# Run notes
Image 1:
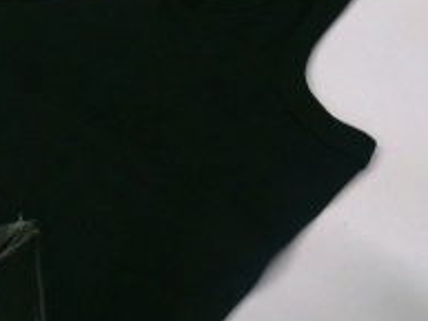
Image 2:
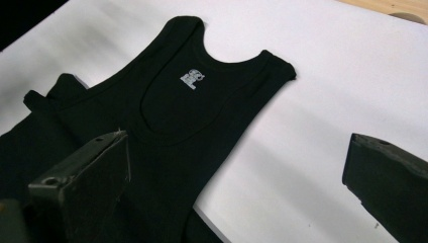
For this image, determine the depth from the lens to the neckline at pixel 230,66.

271 millimeters

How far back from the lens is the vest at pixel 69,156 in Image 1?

273 millimeters

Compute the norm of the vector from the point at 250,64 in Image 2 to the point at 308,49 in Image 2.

69 millimeters

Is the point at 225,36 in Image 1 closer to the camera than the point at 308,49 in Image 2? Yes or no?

no

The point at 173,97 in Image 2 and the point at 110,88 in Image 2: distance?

103 millimeters

